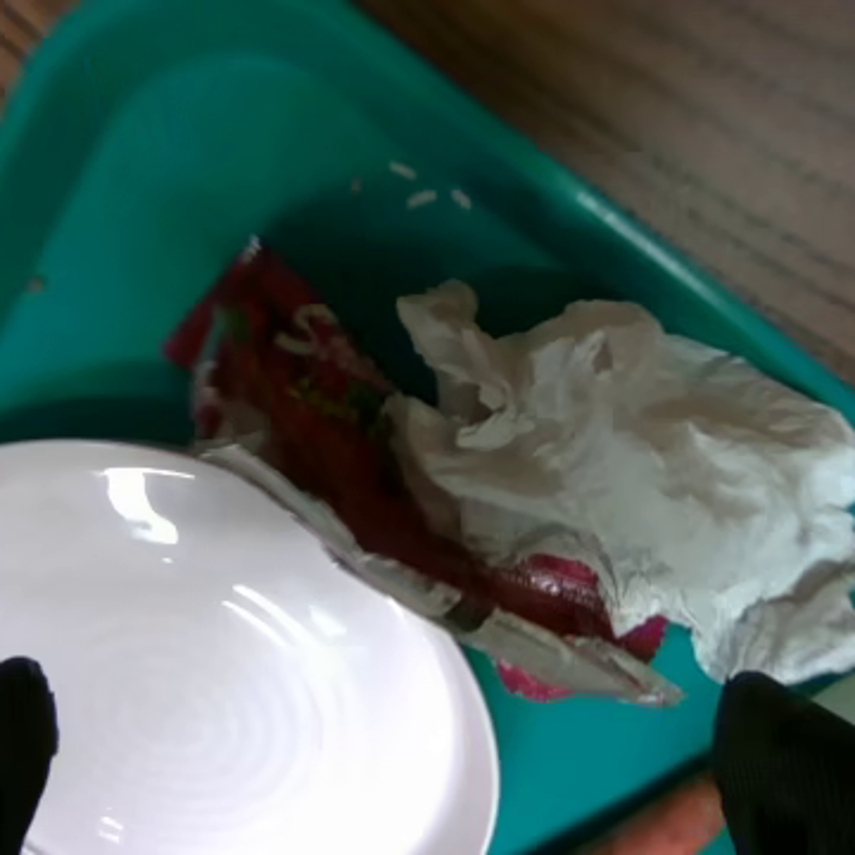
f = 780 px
Which item is farther from the fingertips of the robot's gripper, the tray at x=203, y=110 or the tissue at x=609, y=450?
The tray
To bring the tissue at x=609, y=450 to the plate at x=276, y=720, should the robot move it toward the left or the right side of the image?
Left
can you tell me if the tissue at x=609, y=450 is down or up from the plate at x=276, y=720 in the picture?
Up
